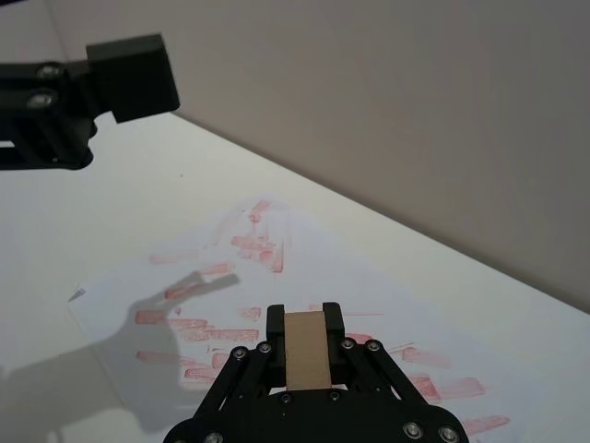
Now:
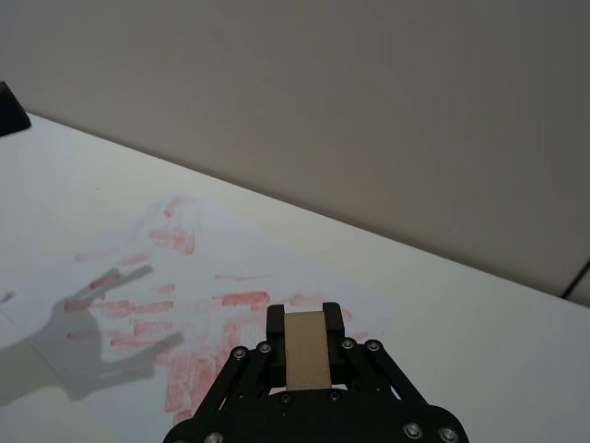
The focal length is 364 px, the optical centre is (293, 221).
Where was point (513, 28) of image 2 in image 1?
out of view
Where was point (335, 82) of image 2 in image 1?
[501, 88]
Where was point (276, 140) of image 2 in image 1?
[394, 150]
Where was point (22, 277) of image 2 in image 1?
[94, 271]
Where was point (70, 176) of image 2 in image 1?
[150, 160]
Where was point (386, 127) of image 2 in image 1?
[563, 154]
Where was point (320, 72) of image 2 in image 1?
[482, 73]
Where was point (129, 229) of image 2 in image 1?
[210, 231]
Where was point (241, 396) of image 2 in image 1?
on the gripper
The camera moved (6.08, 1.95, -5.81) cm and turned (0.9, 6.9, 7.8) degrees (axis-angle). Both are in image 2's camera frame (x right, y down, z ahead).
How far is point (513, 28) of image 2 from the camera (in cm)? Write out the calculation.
In image 1: out of view, so can't triangulate
Estimated depth ≈ 23.0 cm
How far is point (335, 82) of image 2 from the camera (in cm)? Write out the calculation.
In image 1: (501, 88)
Lens distortion: small
With the camera's turn undone = (501, 88) rotated by (-0.9, -6.9, -7.8) degrees = (428, 79)
Parallax in x = 428 − 335 = 93 px
Pixels from centre = 428 − 293 = 135 px
Depth = (focal length × move right − pixels from centre × move ahead) ÷ parallax = (364 × 6.08 − 135 × (-5.81)) ÷ 93 = (2213.12 − (-784.35)) ÷ 93 = 2997.47 ÷ 93 = 32.2 cm
